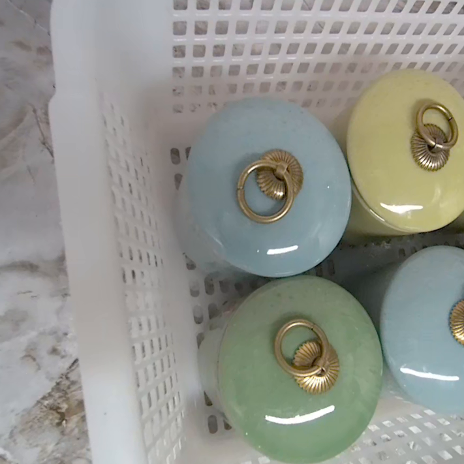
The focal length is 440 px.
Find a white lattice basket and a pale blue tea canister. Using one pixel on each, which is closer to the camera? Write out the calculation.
White lattice basket: at (189, 27), depth: about 20.8 cm
Pale blue tea canister: at (263, 203), depth: about 18.7 cm
Depths: 18.7 < 20.8
Answer: pale blue tea canister
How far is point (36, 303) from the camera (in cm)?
25.1
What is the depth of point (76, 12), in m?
0.171
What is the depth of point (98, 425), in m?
0.158
